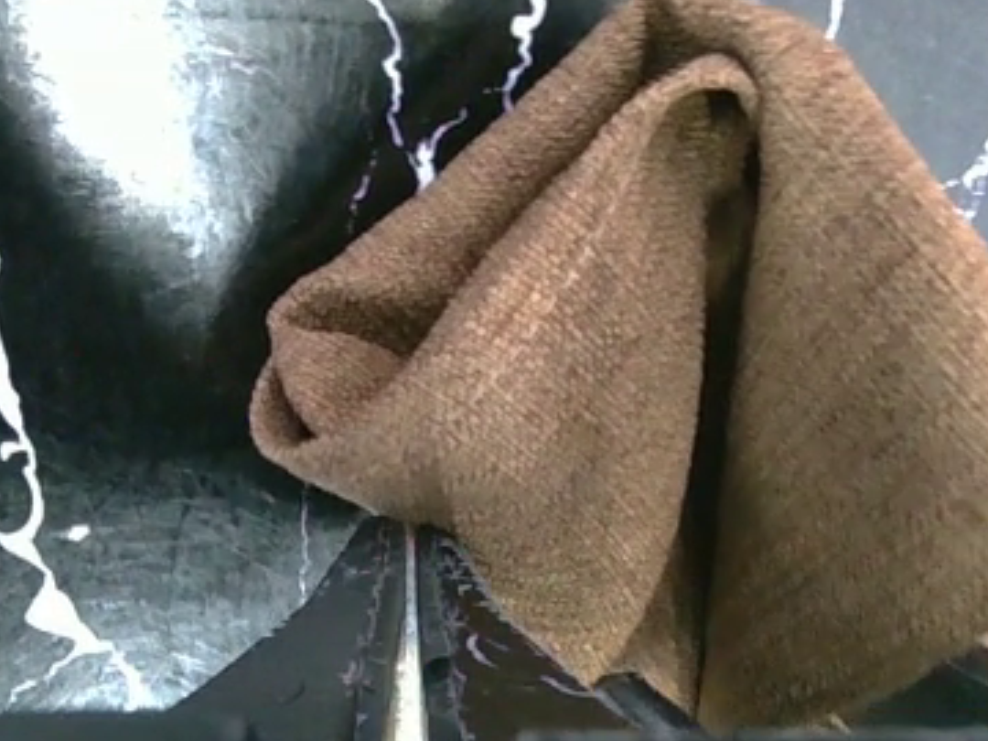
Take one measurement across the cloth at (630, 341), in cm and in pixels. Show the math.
Actual size ≈ 8.5 cm
Endpoints: (465, 151), (919, 673)
Apparent size = √((919 − 465)² + (673 − 151)²) = 692 px
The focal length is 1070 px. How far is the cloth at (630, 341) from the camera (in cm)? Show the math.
Depth = focal length × actual size ÷ apparent size = 1070 × 8.5 ÷ 692 = 13.1 cm
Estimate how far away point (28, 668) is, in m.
0.14
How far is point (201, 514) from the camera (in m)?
0.14
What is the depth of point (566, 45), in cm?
14.0
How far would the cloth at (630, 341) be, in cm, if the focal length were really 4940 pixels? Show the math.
Depth = focal length × actual size ÷ apparent size = 4940 × 8.5 ÷ 692 = 60.7 cm
